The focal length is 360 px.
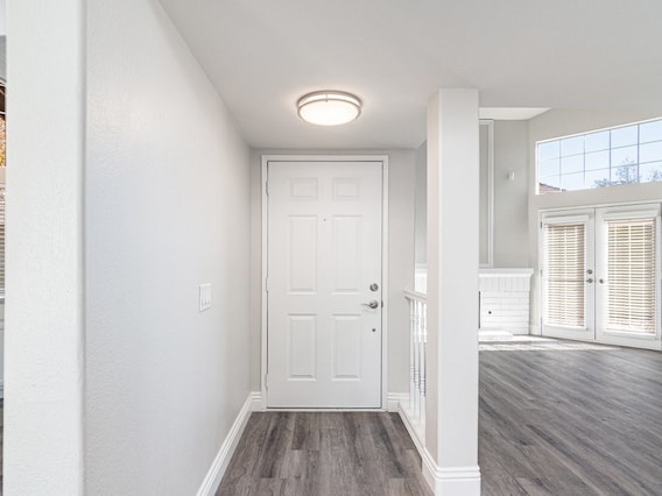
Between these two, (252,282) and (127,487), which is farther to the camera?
(252,282)

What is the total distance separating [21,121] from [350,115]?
5.45 ft

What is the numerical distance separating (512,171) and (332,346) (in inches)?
204

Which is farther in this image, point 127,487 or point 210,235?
point 210,235

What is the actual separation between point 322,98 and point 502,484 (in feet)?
8.12

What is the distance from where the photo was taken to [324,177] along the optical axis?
3.15 meters

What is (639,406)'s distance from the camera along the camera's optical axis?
130 inches

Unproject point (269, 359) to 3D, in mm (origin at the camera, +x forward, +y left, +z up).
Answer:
(3121, 540, -971)

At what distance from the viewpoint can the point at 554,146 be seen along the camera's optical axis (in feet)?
21.0

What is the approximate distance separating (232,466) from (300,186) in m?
2.14

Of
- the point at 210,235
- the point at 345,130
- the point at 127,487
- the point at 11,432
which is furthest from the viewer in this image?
the point at 345,130

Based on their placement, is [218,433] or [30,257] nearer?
[30,257]

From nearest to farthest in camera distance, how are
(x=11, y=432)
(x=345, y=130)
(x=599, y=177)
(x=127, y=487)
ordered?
(x=11, y=432), (x=127, y=487), (x=345, y=130), (x=599, y=177)

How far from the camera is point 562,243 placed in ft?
20.2

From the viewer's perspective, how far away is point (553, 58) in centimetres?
173

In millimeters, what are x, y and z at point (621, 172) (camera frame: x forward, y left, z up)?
(5697, -4441, 1153)

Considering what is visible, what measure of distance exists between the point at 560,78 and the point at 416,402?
2.36 meters

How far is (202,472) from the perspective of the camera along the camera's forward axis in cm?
179

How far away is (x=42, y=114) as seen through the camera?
0.85 meters

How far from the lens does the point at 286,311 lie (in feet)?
10.3

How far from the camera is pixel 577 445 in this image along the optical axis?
2.62 meters

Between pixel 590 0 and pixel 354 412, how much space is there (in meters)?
2.99

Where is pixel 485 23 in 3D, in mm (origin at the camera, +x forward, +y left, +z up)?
(1448, -607, 887)
